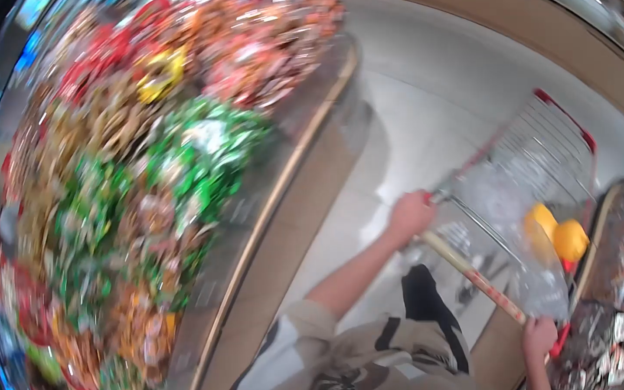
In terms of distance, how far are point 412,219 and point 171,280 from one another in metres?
0.599

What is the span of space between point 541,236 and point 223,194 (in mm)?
794

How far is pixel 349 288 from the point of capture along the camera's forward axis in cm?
41.3

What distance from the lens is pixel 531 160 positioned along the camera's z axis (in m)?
0.866

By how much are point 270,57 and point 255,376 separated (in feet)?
2.373

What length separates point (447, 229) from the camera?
1.396 m

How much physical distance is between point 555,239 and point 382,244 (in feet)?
1.799

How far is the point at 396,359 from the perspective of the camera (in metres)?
0.313

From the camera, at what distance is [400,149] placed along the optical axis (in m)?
1.583

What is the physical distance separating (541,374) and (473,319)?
112.3 centimetres

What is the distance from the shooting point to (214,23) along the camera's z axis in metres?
0.641

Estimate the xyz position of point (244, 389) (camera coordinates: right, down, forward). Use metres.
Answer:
(-0.088, 0.219, 0.240)

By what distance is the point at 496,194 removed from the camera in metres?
0.631

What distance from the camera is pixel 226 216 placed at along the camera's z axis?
0.709m

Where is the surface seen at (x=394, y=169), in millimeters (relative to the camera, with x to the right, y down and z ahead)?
(485, -157, 1528)

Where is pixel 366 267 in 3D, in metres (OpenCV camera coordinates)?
(0.089, 0.121, 0.428)

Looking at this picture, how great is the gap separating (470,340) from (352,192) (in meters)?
1.253

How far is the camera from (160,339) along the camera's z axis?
60.4 cm
